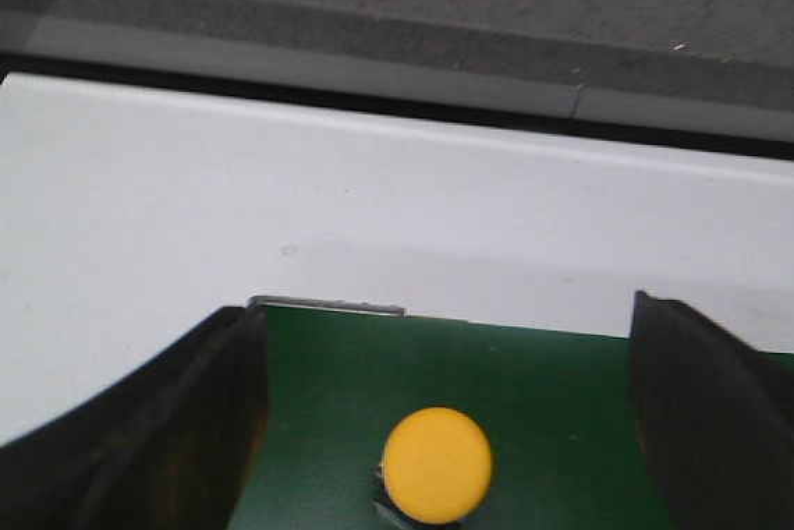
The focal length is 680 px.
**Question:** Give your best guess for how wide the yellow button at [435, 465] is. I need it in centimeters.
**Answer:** 3.8 centimeters

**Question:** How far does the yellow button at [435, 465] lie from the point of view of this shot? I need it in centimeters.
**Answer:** 23.5 centimeters

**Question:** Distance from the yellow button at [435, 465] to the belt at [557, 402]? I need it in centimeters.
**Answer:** 10.6 centimeters

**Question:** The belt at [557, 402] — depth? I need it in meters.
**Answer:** 0.325 meters

